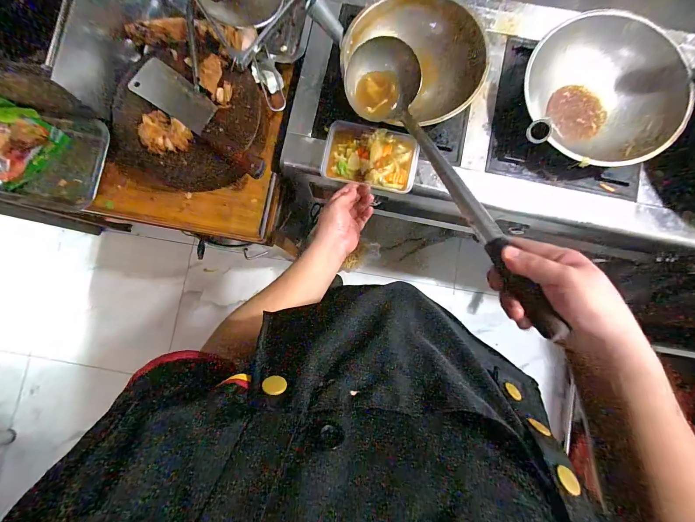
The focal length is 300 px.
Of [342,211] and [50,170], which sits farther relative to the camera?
[50,170]

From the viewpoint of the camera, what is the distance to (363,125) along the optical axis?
1.865ft

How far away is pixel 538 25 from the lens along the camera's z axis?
2.033 ft

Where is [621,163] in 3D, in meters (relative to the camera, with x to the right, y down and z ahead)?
(0.476, -0.170, 0.525)

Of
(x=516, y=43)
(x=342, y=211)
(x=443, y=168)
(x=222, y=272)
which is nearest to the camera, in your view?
(x=443, y=168)

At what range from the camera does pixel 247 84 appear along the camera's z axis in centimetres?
57.8

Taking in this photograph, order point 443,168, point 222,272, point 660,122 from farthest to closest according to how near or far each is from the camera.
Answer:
point 222,272 → point 660,122 → point 443,168

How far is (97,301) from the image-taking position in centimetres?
134.2

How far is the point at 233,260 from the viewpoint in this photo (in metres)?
1.315

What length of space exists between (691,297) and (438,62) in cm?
88.5

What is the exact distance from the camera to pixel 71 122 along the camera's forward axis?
0.634 m

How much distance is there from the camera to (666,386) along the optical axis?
0.828 ft

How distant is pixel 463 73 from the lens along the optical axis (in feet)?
1.786

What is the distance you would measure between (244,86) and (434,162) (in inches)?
16.15

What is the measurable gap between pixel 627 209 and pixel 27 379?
2089mm

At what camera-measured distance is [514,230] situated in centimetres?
70.7

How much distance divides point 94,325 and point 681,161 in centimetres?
197.1

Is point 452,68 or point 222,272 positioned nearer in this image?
point 452,68

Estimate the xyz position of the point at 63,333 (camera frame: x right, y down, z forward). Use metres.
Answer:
(-1.335, 0.339, 1.419)

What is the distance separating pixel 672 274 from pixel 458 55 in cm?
83.4

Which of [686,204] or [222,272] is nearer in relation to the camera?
[686,204]

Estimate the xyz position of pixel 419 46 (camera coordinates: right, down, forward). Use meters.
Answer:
(0.132, -0.390, 0.549)

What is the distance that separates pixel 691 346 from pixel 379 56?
1.049 m
